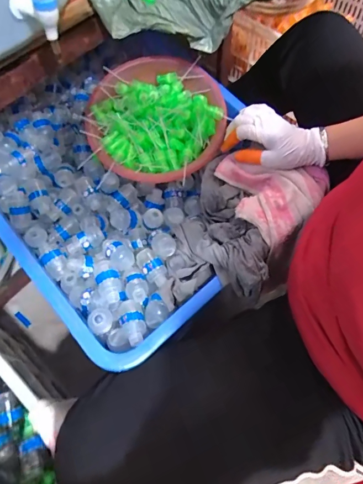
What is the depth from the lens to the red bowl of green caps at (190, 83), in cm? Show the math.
Edges: (84, 120), (227, 120)
True size parallel to the image plane ≈ 24.4 cm
Apparent size = 227 - 84 = 143 px
Focal length ≈ 360 px
Depth = focal length * true size / apparent size = 360 * 24.4 / 143 = 61.4 cm
